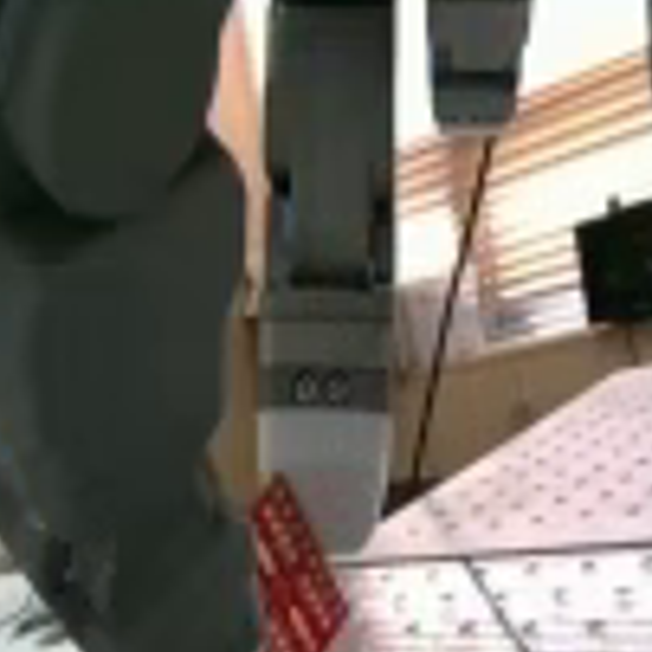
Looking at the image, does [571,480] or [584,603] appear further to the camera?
[571,480]

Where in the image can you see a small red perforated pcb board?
(300, 597)

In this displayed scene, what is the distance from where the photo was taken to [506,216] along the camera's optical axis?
10.108 ft

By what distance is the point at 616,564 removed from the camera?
0.323 meters

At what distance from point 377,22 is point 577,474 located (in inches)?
14.35

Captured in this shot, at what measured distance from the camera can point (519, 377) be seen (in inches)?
112.84

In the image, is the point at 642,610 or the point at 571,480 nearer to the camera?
the point at 642,610

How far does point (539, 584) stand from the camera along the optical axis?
33.2cm

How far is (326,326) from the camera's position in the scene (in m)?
0.147

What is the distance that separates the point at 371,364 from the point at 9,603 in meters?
0.913

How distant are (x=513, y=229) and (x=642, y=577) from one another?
2.837 m

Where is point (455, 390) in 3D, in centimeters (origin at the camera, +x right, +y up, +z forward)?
(45.2, -17.0, 305.7)

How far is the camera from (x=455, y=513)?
1.558 ft

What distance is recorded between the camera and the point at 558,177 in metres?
2.930

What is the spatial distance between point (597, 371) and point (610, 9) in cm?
86.0

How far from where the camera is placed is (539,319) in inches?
117.87

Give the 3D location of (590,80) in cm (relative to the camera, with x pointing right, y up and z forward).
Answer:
(85.3, 59.6, 281.9)
